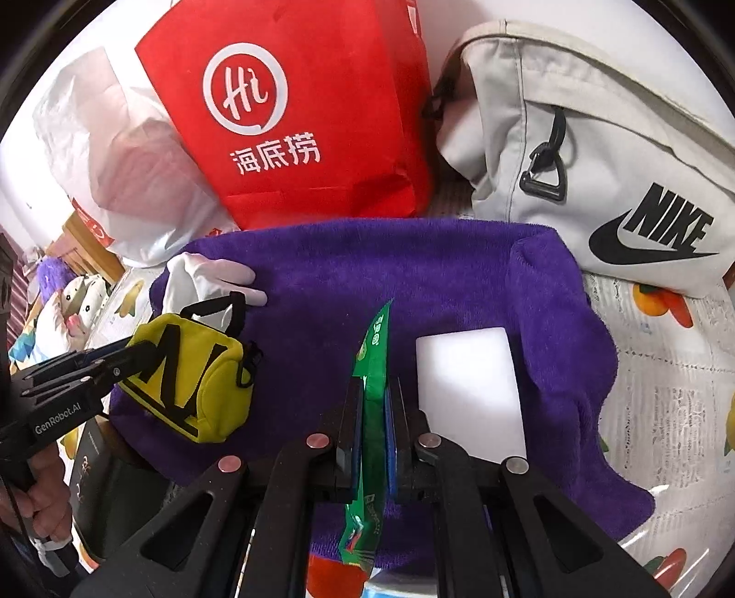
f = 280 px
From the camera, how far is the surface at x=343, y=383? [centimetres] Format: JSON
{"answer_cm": 17.4}
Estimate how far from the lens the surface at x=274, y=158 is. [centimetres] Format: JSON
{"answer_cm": 20.4}
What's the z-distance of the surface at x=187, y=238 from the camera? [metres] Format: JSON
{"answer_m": 0.282}
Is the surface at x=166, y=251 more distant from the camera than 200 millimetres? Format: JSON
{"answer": true}
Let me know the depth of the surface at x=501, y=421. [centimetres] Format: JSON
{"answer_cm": 11.4}
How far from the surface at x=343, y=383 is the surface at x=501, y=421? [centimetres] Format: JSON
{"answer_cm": 9.8}
